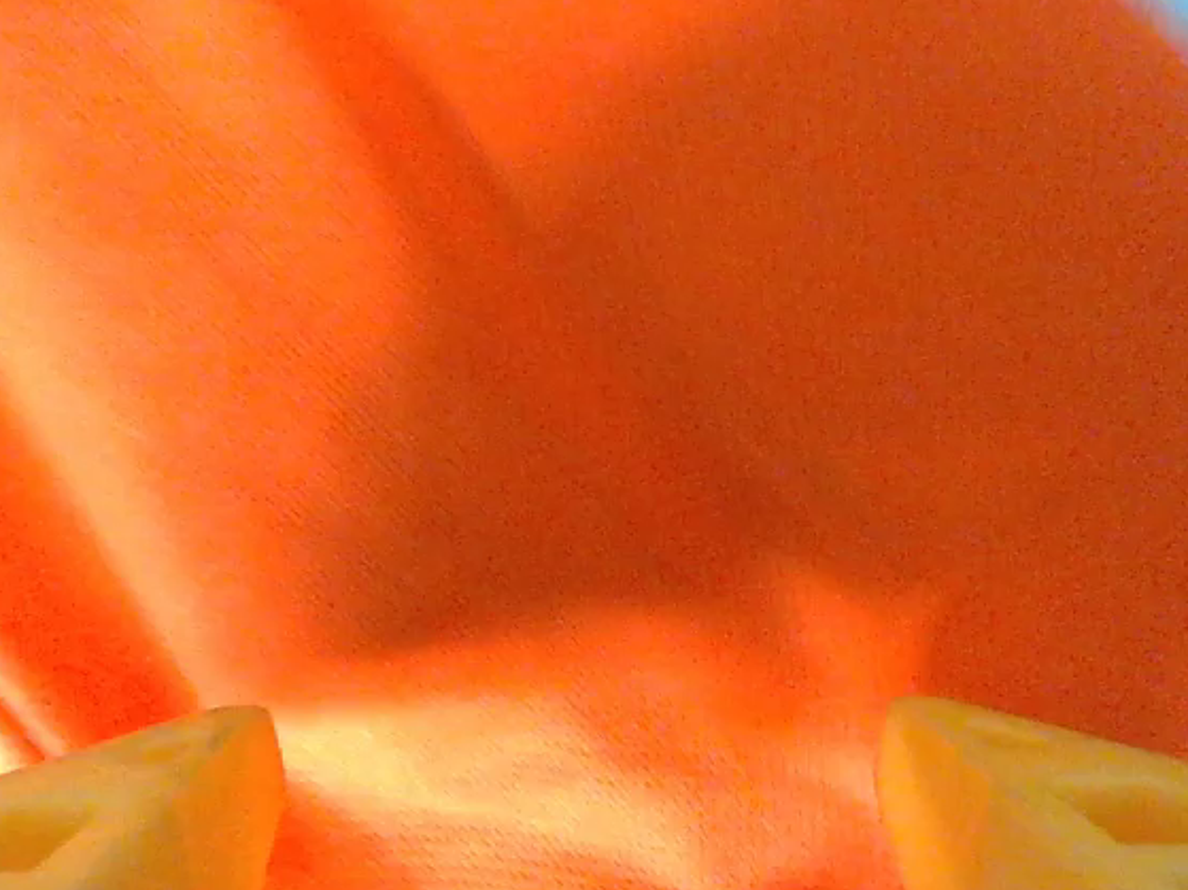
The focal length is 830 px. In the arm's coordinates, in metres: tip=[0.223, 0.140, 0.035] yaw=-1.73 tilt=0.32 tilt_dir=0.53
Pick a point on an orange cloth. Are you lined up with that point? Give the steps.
Orange cloth: at (566, 360)
Going straight down, the gripper lands at: (598, 687)
Gap right in the image ~ -0.005 m
Gap up in the image ~ 0.041 m
Image right, in the arm's axes = (cos(yaw), sin(yaw)) = (cos(-1.73), sin(-1.73)) = (-0.159, -0.987)
Image up, in the arm's axes = (-sin(yaw), cos(yaw)) = (0.987, -0.159)
Move = gap right * image right + gap up * image up = -0.005 * (-0.159, -0.987) + 0.041 * (0.987, -0.159) = (0.041, -0.002) m
Goal = tip + move = (0.223, 0.140) + (0.041, -0.002) = (0.264, 0.138) m
Length of the move = sqrt(0.041**2 + (-0.002)**2) = 0.041 m
Lined up (within 0.02 m)? 0.041 >= 0.02, so no
